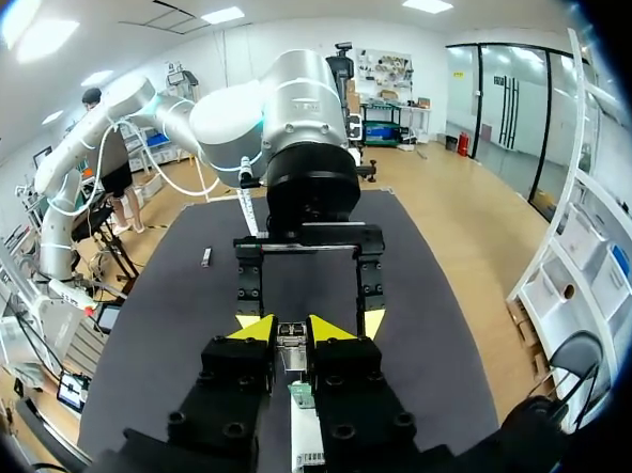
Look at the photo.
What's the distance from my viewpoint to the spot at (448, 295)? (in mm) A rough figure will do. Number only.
358

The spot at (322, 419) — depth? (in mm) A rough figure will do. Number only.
50

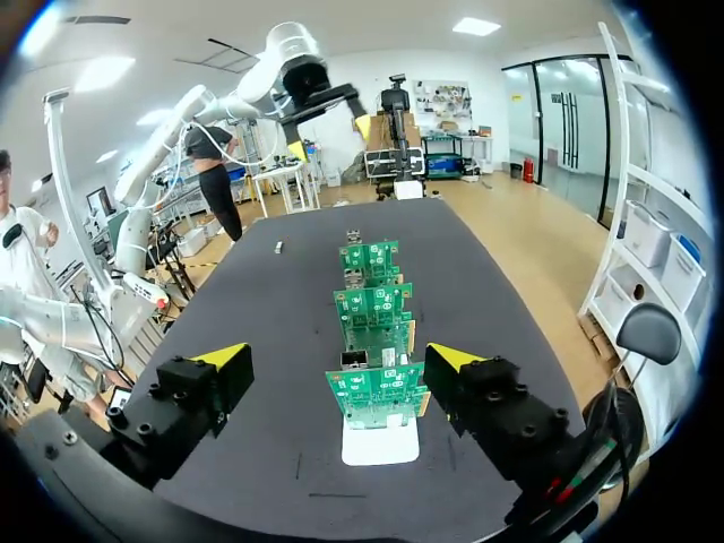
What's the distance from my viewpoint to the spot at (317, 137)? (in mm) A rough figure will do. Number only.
3593

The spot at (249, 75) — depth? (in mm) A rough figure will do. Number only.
360

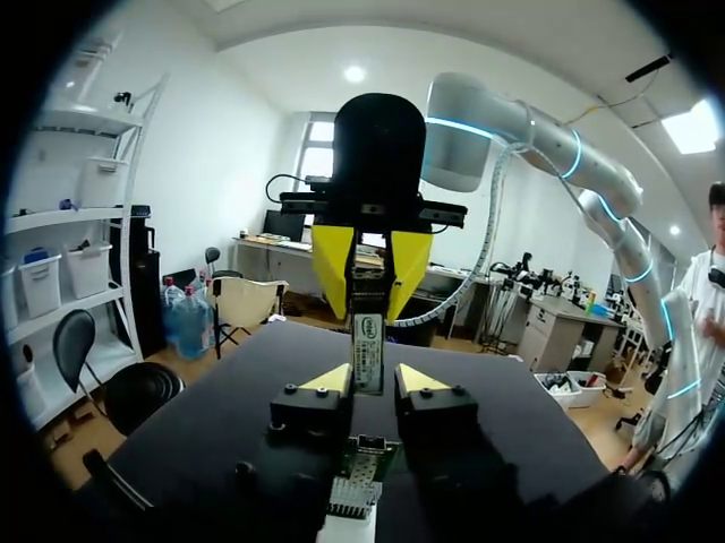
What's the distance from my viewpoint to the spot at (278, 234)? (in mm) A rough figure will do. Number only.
2968

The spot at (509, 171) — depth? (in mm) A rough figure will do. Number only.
2520

